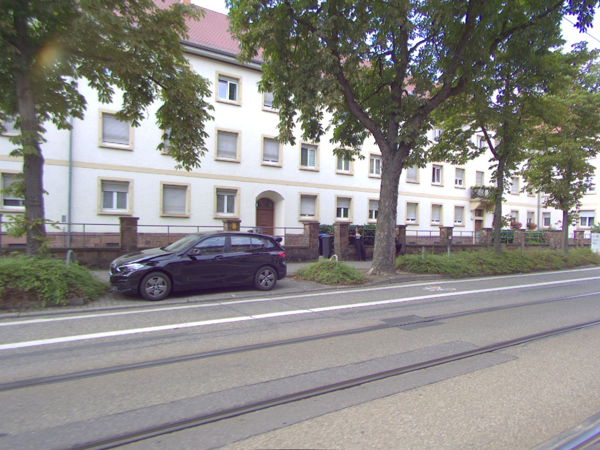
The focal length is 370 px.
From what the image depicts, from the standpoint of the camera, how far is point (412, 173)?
1095 inches

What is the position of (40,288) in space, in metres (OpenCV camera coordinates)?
(-5.03, 1.18, 7.08)

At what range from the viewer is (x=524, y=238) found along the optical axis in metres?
25.3

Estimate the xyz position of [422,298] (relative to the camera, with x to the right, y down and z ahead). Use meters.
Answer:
(2.69, 1.56, 8.16)

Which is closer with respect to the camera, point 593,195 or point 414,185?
point 414,185

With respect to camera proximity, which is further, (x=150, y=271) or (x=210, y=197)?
(x=210, y=197)

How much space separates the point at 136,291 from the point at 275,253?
11.2 ft

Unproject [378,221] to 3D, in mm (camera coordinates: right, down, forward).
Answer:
(2606, -130, 12222)

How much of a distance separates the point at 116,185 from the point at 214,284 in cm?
1127

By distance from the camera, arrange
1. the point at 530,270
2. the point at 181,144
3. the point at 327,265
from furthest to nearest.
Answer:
the point at 530,270 > the point at 327,265 > the point at 181,144

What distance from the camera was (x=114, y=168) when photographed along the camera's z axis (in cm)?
1719

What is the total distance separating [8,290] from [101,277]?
2.95 m

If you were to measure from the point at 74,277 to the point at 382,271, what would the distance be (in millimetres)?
8635

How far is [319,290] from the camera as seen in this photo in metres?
9.51

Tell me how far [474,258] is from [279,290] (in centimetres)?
858

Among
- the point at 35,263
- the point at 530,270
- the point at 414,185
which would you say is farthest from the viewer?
the point at 414,185

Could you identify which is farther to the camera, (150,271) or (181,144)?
(181,144)

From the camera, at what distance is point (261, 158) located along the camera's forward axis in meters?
21.3

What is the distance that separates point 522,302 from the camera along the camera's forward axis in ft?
25.5

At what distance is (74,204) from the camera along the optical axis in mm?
16377

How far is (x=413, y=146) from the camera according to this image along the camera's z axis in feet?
39.7

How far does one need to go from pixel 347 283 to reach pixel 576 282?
7007 mm

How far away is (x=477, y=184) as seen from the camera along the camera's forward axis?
1190 inches
